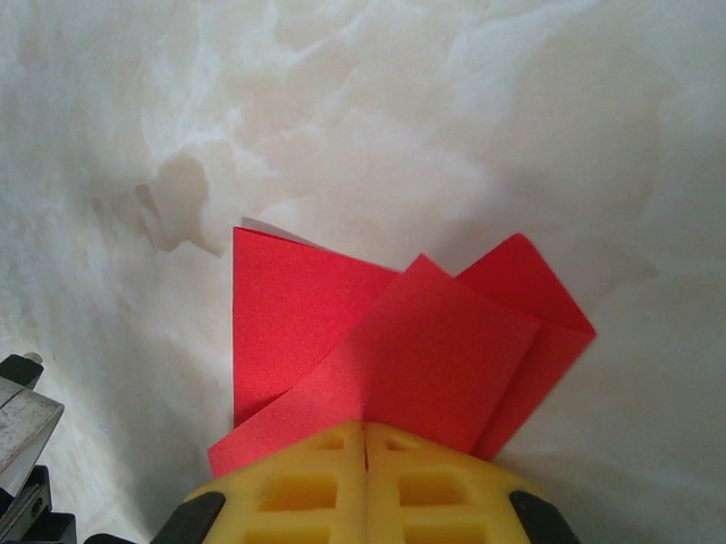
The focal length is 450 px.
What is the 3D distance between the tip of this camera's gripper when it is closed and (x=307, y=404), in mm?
16

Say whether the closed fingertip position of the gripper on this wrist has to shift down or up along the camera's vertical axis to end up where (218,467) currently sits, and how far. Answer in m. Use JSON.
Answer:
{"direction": "down", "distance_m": 0.019}

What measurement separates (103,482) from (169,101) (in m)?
0.19

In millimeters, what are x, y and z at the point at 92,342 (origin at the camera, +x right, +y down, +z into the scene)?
(-114, 28, 187)

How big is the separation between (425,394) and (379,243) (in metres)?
0.03

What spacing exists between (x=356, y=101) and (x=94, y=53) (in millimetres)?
110

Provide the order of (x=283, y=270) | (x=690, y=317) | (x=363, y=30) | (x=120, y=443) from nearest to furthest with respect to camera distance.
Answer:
(x=690, y=317), (x=363, y=30), (x=283, y=270), (x=120, y=443)

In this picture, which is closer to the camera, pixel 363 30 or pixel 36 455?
pixel 363 30

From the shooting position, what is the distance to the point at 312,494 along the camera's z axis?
2.85 inches

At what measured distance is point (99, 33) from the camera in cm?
13.5

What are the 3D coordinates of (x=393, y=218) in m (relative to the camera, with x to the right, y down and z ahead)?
(0.005, -0.010, 0.080)

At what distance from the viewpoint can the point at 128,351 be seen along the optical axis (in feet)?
0.54

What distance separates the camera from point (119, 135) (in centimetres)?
13.9

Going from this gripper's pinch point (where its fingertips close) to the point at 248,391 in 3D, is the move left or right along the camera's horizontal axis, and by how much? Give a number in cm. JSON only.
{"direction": "left", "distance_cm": 3.0}

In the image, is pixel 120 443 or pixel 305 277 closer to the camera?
pixel 305 277

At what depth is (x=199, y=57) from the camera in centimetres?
10.7

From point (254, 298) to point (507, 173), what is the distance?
2.59 inches

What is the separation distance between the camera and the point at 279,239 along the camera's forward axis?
98 millimetres

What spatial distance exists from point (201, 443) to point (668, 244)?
0.14 m

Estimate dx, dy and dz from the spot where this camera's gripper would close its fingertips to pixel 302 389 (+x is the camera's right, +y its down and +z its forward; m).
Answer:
(-0.014, -0.010, 0.007)

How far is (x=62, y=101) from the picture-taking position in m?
0.16

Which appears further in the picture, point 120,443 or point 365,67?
point 120,443

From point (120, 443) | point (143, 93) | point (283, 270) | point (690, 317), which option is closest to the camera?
point (690, 317)

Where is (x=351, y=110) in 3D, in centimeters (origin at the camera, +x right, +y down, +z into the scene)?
(-0.2, -3.0, 8.1)

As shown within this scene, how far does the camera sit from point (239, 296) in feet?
0.36

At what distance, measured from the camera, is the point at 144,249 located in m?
0.14
